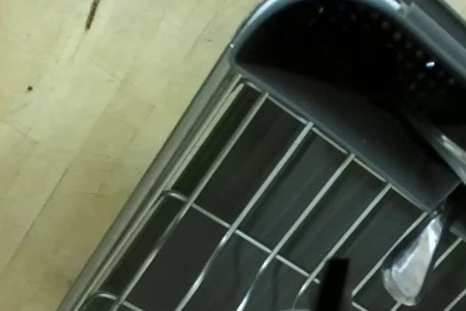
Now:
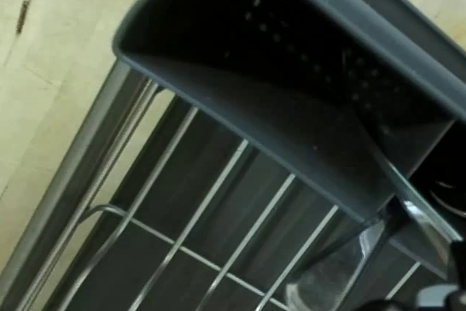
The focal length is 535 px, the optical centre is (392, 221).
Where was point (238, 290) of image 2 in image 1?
[282, 270]
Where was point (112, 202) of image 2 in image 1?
[174, 188]
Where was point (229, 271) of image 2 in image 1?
[278, 253]
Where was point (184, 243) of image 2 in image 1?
[238, 227]
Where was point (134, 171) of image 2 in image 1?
[197, 160]
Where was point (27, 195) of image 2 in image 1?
[84, 179]
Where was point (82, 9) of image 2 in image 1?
[148, 8]
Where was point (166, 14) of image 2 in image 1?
[273, 31]
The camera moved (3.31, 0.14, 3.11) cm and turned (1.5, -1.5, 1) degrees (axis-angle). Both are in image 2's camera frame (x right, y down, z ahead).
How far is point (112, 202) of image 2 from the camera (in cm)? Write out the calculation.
Match in image 1: (174, 188)
Lens distortion: small
With the camera's turn undone = (174, 188) rotated by (-1.5, 1.5, -1) degrees = (190, 206)
Parallax in x = 190 - 112 = 78 px
Pixels from centre = 190 - 392 = -202 px
Depth = (focal length * move right - pixels from centre * move ahead) / parallax = (535 * 3.31 - (-202) * 3.11) / 78 = (1770.85 - (-628.22)) / 78 = 2399.07 / 78 = 30.8 cm
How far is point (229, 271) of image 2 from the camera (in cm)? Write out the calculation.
Match in image 1: (278, 253)
Lens distortion: small
With the camera's turn undone = (278, 253) rotated by (-1.5, 1.5, -1) degrees = (293, 269)
Parallax in x = 293 - 229 = 64 px
Pixels from centre = 293 - 392 = -99 px
Depth = (focal length * move right - pixels from centre * move ahead) / parallax = (535 * 3.31 - (-99) * 3.11) / 64 = (1770.85 - (-307.89)) / 64 = 2078.74 / 64 = 32.5 cm
